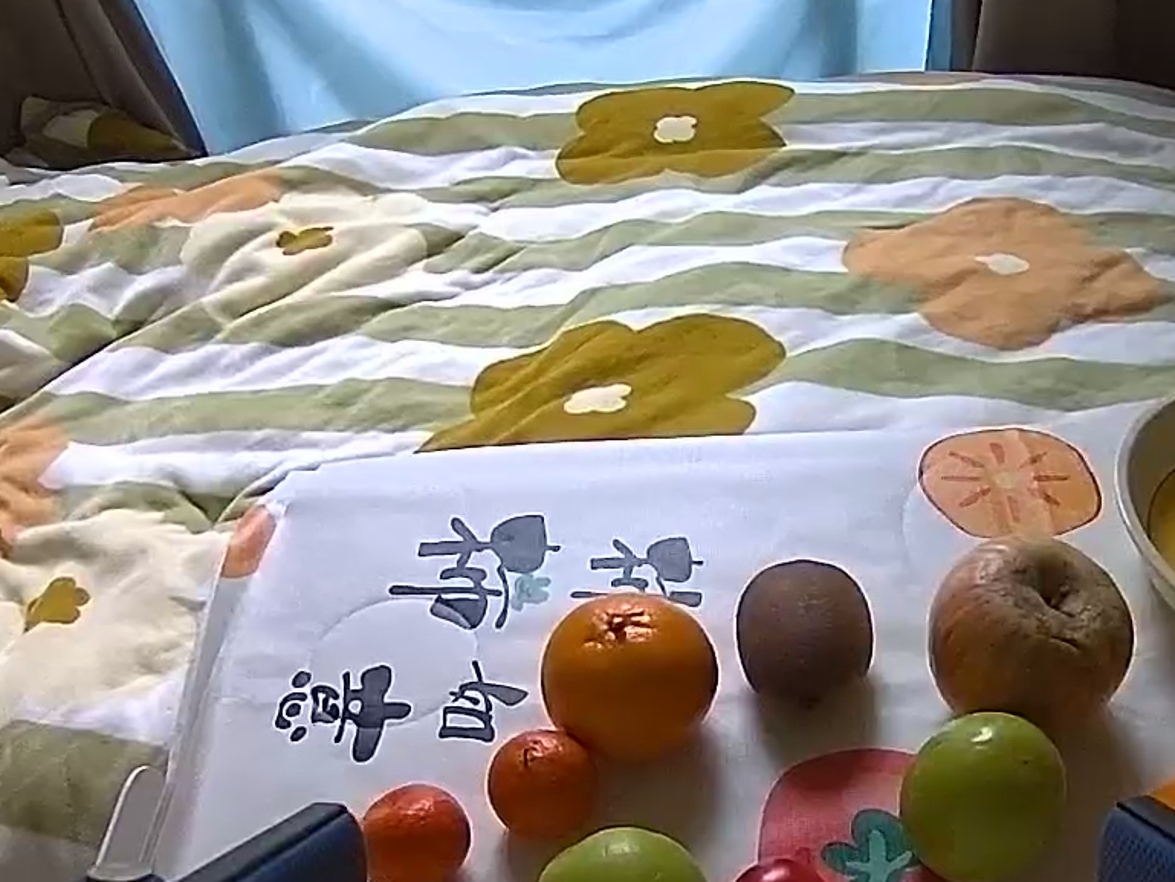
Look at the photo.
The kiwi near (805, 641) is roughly 48 mm across.
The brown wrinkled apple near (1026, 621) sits 354 mm from the camera.
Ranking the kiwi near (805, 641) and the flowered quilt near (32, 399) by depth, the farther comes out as the flowered quilt.
